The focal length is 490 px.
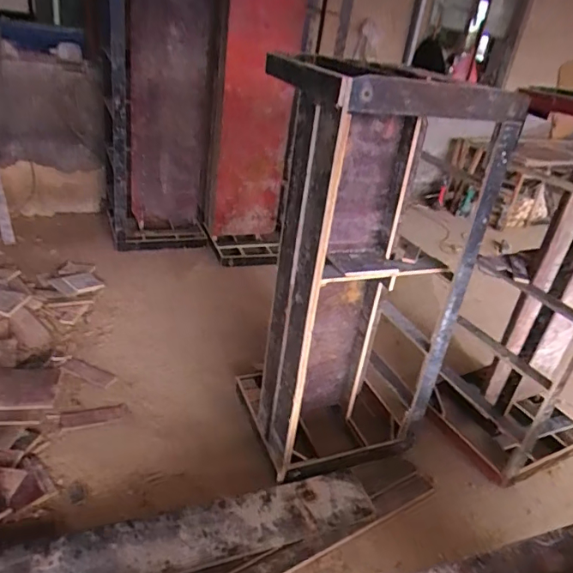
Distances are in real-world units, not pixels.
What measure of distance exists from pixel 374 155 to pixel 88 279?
5.074 ft

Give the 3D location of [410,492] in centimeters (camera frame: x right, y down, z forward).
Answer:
(44.7, 74.4, 176.8)

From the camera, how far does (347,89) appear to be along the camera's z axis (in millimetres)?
1082

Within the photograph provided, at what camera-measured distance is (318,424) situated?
1898 mm

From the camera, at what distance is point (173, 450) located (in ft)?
5.893

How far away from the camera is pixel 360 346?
180.4 centimetres

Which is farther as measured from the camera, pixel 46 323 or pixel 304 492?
pixel 46 323

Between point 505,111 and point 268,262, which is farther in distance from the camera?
point 268,262

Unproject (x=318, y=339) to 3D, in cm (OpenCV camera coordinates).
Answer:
(11.5, 18.8, 175.0)

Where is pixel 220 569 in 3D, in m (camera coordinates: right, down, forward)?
(-0.191, 0.824, 1.430)

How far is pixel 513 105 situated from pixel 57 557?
1.724 m

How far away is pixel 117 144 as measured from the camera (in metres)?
2.038

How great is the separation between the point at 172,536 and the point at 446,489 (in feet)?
3.223

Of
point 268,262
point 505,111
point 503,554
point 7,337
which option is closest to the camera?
point 503,554

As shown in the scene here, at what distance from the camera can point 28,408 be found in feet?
5.803

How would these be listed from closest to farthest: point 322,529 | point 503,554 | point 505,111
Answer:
point 503,554 < point 505,111 < point 322,529

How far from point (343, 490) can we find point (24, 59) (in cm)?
184.1

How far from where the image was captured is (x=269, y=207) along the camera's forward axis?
2.930 m

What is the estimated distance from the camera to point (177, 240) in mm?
2758

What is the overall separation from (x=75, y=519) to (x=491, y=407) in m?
1.502

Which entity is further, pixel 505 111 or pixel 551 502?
pixel 551 502

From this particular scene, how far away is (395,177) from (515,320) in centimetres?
75.6

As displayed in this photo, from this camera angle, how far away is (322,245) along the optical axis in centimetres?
126.2
